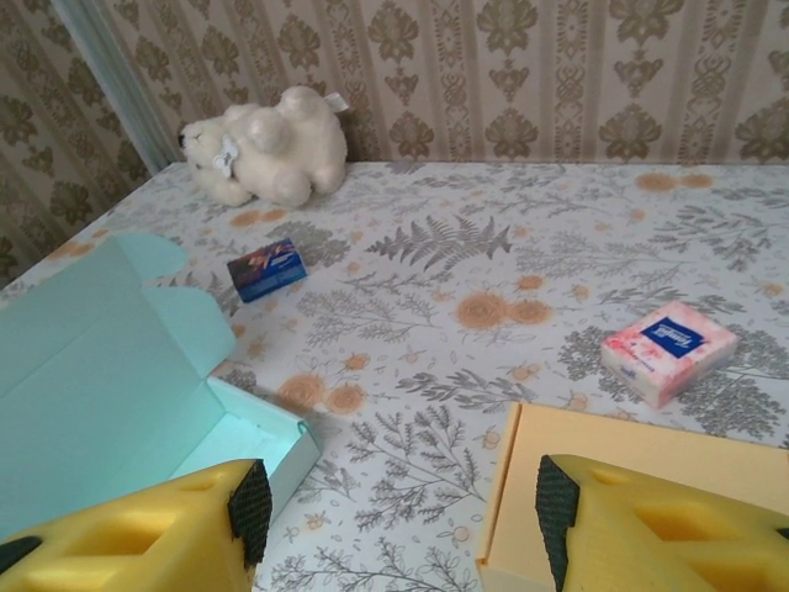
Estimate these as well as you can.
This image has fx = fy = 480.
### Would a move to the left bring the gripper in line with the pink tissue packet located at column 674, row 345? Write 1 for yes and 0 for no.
0

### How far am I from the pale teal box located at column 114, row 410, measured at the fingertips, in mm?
282 mm

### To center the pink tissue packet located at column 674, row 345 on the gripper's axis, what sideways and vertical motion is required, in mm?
right by 191 mm, then down by 99 mm

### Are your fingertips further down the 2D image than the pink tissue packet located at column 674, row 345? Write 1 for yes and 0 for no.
1

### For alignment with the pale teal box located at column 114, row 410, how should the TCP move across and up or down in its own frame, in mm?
left by 182 mm, then down by 124 mm

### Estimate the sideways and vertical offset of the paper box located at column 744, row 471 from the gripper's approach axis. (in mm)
right by 181 mm, then down by 117 mm

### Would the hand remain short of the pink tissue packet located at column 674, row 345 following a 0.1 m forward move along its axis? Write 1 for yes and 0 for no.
1

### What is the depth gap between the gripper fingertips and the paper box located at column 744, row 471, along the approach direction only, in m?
0.116 m

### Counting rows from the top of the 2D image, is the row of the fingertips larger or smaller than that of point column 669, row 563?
smaller

